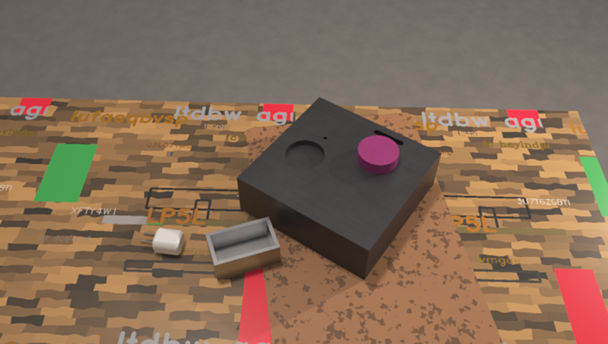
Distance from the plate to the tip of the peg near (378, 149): 1.7 cm
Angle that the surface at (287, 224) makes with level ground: 90 degrees
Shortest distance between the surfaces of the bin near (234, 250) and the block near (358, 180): 0.9 cm
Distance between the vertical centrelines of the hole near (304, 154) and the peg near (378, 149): 9.7 cm
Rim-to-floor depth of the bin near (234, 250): 3.0 cm
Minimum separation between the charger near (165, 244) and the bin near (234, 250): 3.4 cm
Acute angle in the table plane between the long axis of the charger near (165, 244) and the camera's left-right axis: 9 degrees
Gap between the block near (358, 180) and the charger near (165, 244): 8.7 cm
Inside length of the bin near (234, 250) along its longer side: 7.4 cm
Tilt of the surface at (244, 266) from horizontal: 90 degrees
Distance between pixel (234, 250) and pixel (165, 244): 8.8 cm
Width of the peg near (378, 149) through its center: 5.4 cm
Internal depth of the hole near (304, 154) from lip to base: 0.9 cm
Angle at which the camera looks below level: 48 degrees
